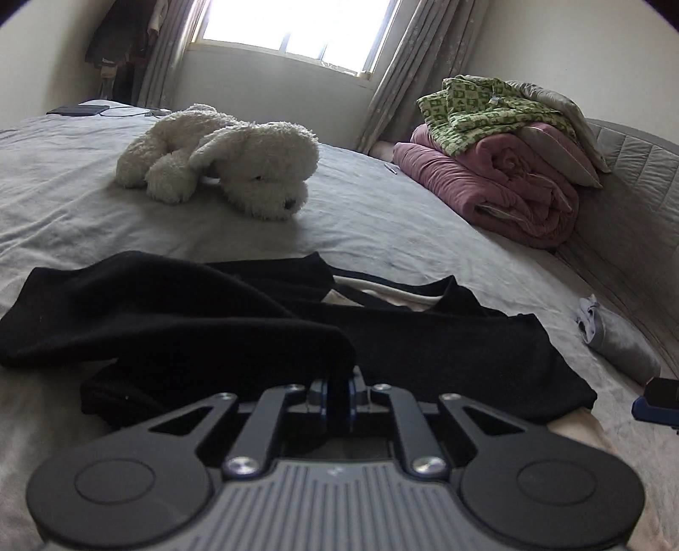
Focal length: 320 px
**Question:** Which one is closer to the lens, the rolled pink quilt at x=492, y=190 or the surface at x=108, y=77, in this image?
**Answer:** The rolled pink quilt at x=492, y=190.

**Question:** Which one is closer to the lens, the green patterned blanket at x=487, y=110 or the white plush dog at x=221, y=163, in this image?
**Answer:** The white plush dog.

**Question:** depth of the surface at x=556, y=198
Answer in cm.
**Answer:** Approximately 82.0 cm.

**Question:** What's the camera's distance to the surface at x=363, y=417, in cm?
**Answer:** Approximately 9.6 cm.

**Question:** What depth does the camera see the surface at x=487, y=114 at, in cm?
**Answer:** Approximately 79.3 cm.

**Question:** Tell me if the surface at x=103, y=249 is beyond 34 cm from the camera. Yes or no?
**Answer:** No.

